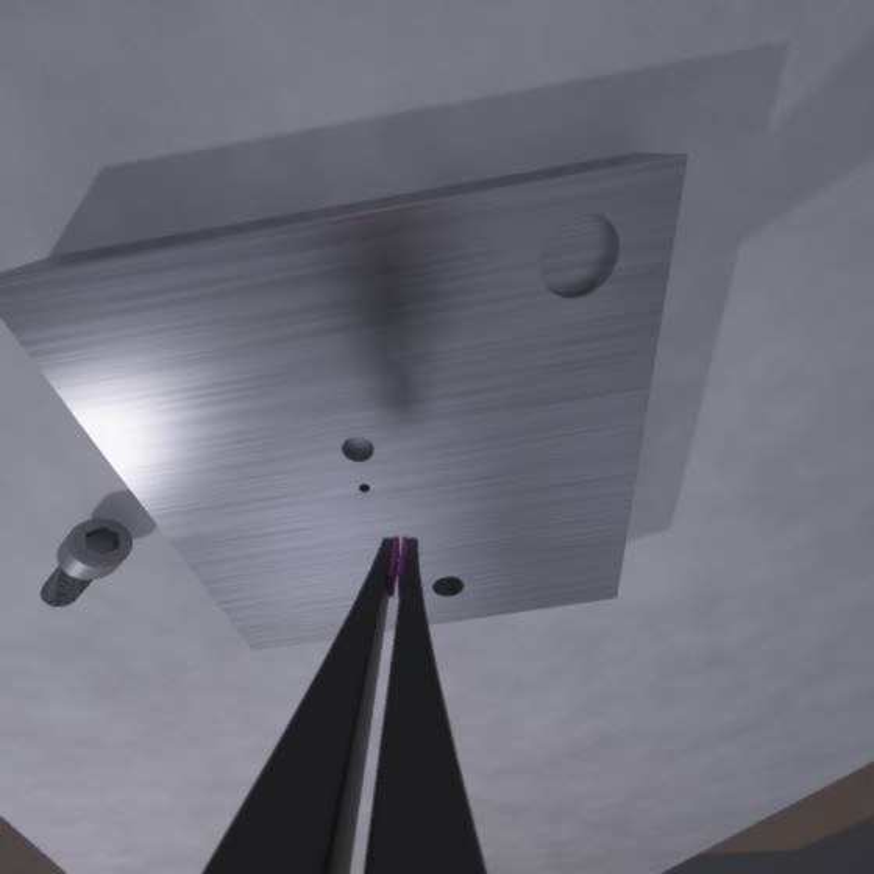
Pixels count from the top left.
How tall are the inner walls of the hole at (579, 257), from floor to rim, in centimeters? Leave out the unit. 0.5
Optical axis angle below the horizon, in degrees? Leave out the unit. 55
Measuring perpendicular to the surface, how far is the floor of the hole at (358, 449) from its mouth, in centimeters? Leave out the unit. 0.6
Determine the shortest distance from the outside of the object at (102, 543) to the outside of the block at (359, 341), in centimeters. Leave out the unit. 3.7
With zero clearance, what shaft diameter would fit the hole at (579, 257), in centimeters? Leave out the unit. 2.3
